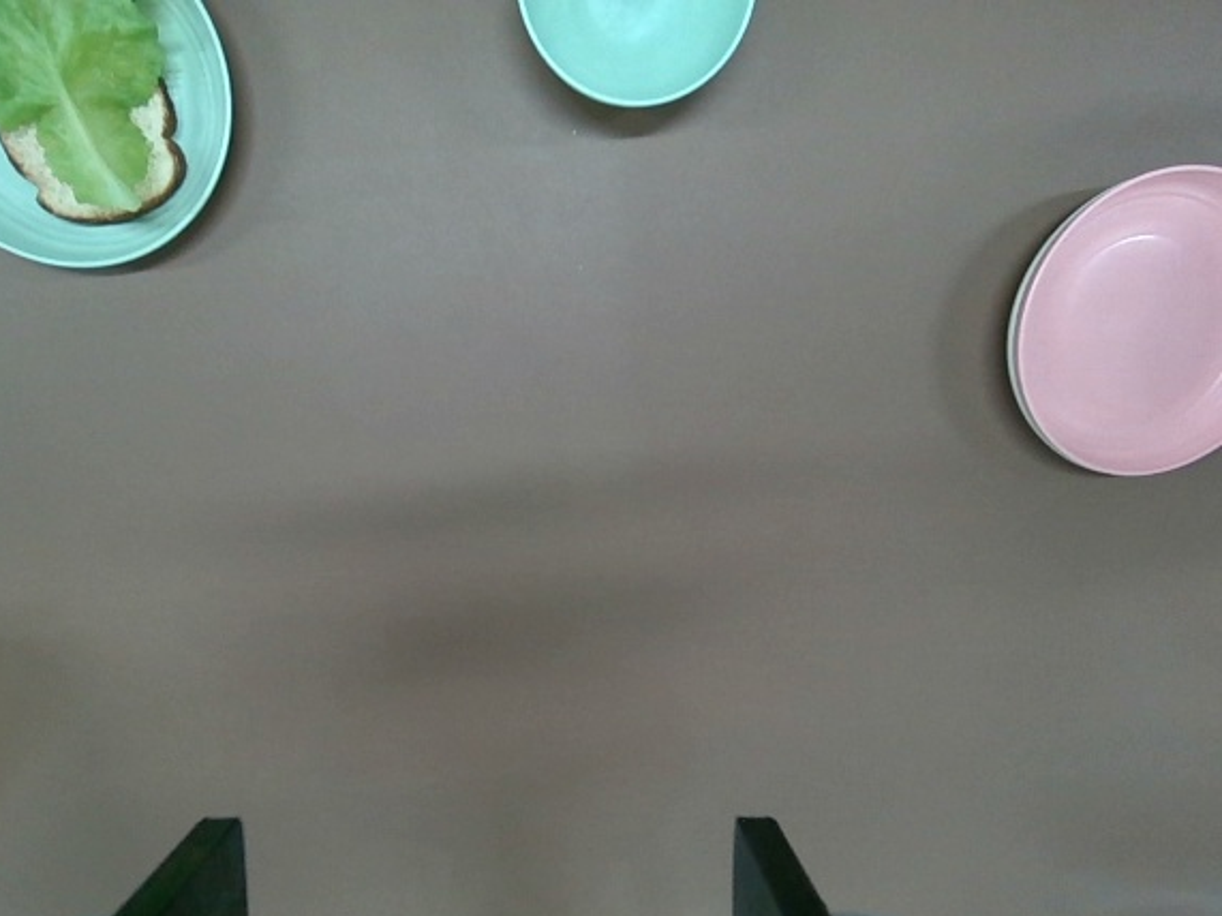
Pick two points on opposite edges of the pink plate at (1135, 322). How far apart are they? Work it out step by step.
True size ~ 19.0 cm
Edges: (1114, 187), (1114, 476)
Size in pixels = 476 - 187 = 289 px
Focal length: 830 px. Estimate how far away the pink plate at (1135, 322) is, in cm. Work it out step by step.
Depth = focal length * true size / size in pixels = 830 * 19.0 / 289 = 54.6 cm
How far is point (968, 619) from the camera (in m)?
0.61
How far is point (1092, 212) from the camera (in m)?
0.53
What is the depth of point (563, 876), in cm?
65.5
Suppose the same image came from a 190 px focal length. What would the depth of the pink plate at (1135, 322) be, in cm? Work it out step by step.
Depth = focal length * true size / size in pixels = 190 * 19.0 / 289 = 12.5 cm
